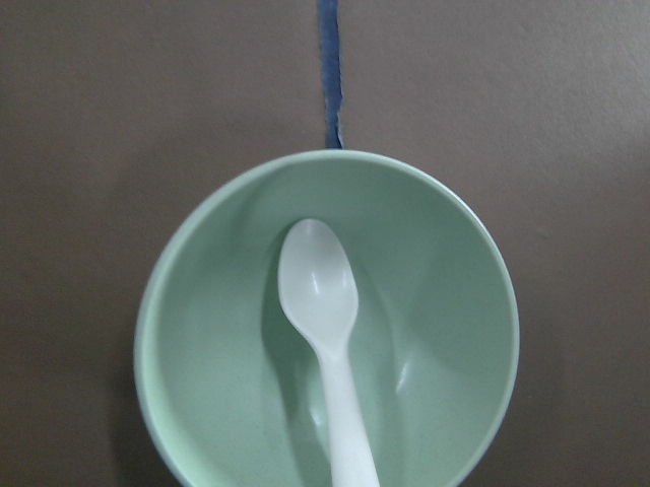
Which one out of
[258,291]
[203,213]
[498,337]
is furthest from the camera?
[258,291]

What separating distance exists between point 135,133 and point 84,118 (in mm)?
20

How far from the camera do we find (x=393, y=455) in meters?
0.199

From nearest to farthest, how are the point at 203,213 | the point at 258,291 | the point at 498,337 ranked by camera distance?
the point at 203,213 < the point at 498,337 < the point at 258,291

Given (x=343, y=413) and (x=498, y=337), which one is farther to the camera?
(x=498, y=337)

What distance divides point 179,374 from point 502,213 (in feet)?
0.552

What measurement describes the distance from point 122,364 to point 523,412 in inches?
7.77

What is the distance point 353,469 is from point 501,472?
0.142 metres

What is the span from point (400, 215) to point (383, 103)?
62 mm

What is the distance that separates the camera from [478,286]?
18.4 centimetres

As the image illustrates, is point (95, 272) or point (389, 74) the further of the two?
point (389, 74)

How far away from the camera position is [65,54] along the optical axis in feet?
0.622

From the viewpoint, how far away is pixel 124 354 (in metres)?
0.200

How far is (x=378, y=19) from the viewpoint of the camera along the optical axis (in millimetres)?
218

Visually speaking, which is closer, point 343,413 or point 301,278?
point 343,413

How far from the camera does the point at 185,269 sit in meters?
0.163

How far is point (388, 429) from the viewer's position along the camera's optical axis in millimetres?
207

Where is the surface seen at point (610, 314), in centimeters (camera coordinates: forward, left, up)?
(25.4, -15.4, -3.7)

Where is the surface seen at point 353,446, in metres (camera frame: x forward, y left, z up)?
(0.145, -0.009, -0.062)

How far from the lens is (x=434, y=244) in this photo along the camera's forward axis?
19.2 centimetres

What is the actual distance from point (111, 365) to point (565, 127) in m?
0.245

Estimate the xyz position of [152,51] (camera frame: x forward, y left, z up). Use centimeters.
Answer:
(19.7, 7.2, 8.1)

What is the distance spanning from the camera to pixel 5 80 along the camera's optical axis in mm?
185
